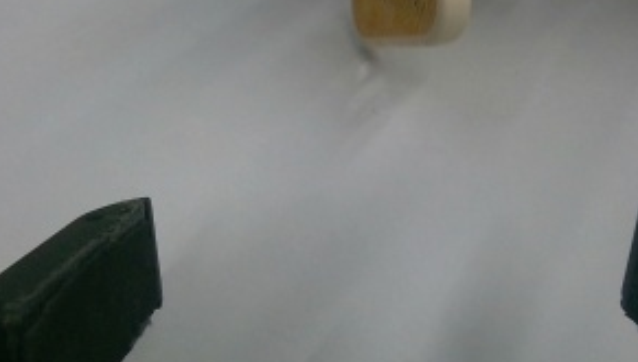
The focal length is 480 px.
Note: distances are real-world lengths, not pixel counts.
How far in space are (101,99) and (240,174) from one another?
0.077 meters

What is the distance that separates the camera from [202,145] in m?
0.198

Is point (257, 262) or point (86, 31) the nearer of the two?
point (257, 262)

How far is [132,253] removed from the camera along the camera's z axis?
0.266 feet

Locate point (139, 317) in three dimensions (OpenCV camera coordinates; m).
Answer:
(-0.031, 0.023, 0.083)

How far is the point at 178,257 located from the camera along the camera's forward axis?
0.546 feet

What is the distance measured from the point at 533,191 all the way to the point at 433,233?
0.047 metres

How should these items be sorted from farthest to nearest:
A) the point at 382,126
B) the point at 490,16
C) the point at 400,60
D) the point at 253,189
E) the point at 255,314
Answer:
the point at 490,16
the point at 400,60
the point at 382,126
the point at 253,189
the point at 255,314

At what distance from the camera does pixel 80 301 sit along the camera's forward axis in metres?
0.067

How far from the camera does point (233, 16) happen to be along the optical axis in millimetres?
255

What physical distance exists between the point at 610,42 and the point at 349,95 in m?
0.145

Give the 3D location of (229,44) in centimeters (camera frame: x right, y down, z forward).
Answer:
(-4.4, -6.7, 23.9)

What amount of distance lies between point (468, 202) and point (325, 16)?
13.3cm

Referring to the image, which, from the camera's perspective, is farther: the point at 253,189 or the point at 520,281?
the point at 253,189

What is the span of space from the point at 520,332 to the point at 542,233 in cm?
4.1

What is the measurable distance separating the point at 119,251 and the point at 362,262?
0.100 m

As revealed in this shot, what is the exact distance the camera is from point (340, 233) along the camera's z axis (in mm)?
171

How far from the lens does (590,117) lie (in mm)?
207

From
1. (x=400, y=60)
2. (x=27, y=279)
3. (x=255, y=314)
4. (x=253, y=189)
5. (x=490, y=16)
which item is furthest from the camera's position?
(x=490, y=16)

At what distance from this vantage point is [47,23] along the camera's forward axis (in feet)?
0.823

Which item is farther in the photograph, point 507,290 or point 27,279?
point 507,290

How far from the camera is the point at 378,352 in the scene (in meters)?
0.145

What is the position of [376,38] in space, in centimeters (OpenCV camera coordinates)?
(2.3, -5.8, 19.2)
